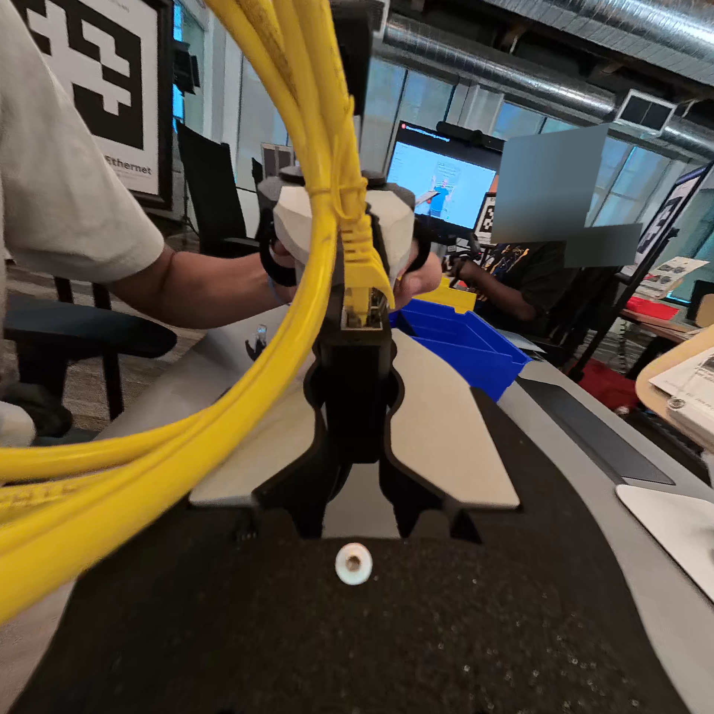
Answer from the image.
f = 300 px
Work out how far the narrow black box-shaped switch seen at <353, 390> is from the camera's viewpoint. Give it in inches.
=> Approx. 3.8 inches
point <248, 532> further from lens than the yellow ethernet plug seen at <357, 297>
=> No
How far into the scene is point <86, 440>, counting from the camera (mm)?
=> Approx. 349 millimeters
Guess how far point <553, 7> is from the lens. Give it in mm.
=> Approx. 2453 millimeters
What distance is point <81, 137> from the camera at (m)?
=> Approx. 0.266 meters
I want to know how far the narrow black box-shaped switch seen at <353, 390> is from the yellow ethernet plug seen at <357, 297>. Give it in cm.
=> Approx. 3.0 centimeters
